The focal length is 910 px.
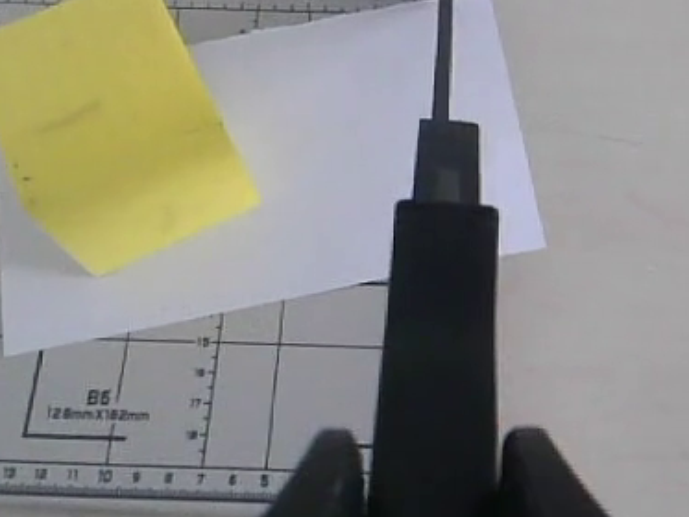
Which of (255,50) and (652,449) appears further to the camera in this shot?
(255,50)

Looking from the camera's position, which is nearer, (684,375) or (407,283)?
(407,283)

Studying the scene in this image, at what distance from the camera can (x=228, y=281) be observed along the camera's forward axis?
320 millimetres

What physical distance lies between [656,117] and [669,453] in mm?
137

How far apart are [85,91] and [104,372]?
0.306 feet

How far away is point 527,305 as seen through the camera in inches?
13.49

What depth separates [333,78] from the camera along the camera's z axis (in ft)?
1.127

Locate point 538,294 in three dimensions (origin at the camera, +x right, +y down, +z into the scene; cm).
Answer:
(7.4, 1.4, 34.4)

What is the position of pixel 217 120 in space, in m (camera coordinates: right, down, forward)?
(-0.037, -0.041, 0.274)

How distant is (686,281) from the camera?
0.339 meters

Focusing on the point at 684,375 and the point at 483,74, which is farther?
the point at 483,74

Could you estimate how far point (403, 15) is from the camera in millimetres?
349

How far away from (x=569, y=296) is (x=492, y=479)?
23.9 centimetres

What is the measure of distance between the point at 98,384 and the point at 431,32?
0.174 meters

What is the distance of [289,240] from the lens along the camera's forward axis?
322 millimetres

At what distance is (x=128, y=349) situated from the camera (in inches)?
12.39

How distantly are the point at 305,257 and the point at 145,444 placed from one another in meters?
0.080

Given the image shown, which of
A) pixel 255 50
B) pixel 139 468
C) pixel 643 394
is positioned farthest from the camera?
pixel 255 50

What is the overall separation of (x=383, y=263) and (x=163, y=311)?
0.251 feet

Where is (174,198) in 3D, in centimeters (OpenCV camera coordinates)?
(-5.4, -1.9, 30.0)

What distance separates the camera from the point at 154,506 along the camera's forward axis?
0.973ft

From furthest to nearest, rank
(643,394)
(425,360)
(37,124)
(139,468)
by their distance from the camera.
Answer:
(643,394)
(139,468)
(37,124)
(425,360)

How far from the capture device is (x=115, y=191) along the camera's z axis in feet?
0.924
